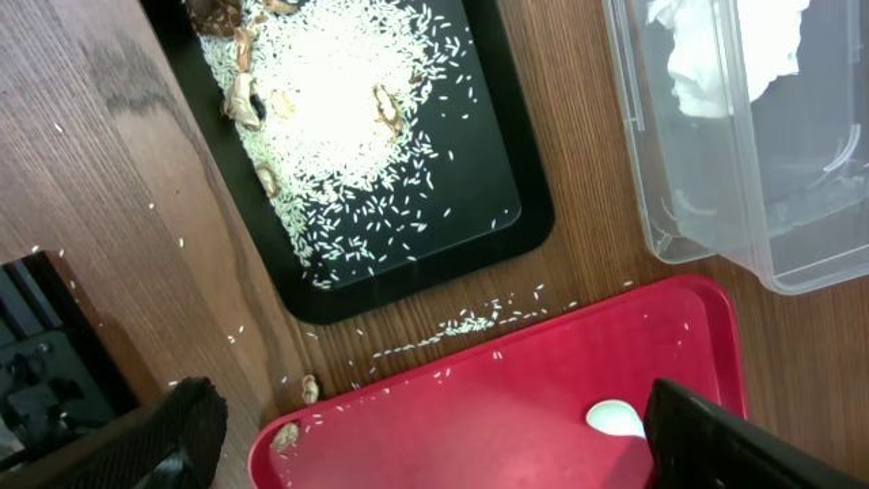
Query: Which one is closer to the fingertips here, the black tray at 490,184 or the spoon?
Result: The black tray.
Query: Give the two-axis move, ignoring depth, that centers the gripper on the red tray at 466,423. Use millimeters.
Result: 26 mm right and 225 mm down.
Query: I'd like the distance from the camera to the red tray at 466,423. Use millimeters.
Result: 370 mm.
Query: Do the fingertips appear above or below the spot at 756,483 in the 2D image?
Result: Above.
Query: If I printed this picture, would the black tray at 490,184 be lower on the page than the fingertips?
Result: No.
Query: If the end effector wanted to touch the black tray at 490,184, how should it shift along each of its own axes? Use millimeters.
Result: 40 mm right, 28 mm down and 235 mm forward.
